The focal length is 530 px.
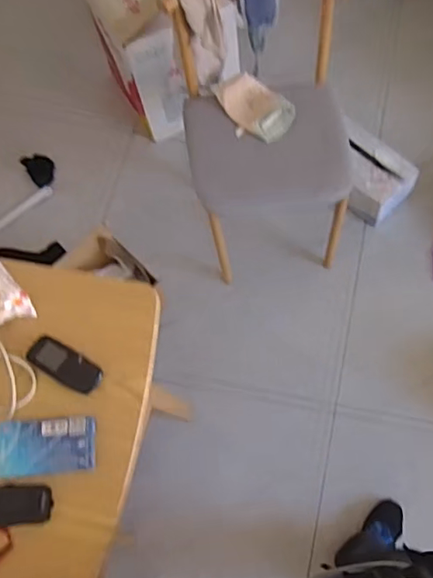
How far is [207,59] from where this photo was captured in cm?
131.3

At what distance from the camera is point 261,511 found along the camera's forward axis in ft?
4.359

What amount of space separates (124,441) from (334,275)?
3.249ft

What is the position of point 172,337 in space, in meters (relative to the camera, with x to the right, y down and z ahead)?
(-0.107, 0.145, 1.476)

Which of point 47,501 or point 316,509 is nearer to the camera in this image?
point 47,501

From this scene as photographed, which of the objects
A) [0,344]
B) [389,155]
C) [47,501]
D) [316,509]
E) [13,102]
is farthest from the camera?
[13,102]

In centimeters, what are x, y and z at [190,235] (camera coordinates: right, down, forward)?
(-6.6, -15.5, 178.8)

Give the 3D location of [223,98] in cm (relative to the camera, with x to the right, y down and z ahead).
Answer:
(3.1, -43.3, 132.4)

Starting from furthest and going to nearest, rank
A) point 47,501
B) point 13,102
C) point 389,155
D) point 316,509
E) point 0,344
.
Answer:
point 13,102 > point 389,155 > point 316,509 > point 0,344 > point 47,501

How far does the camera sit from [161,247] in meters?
1.772

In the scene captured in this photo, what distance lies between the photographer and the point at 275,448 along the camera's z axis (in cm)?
138.6

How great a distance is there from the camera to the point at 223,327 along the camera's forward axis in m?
1.500

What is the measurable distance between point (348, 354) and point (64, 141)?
3.690 feet

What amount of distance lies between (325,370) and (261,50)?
813 millimetres

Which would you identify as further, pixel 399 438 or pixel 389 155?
pixel 389 155

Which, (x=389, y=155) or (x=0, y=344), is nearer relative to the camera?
(x=0, y=344)

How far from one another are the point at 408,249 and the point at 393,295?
156 millimetres

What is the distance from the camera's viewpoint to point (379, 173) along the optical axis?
5.044ft

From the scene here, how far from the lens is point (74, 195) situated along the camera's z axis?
5.757 feet

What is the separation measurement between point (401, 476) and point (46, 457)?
99.1 centimetres

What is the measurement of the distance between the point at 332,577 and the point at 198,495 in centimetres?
98.2

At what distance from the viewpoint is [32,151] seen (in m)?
1.845

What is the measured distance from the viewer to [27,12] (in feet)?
7.120
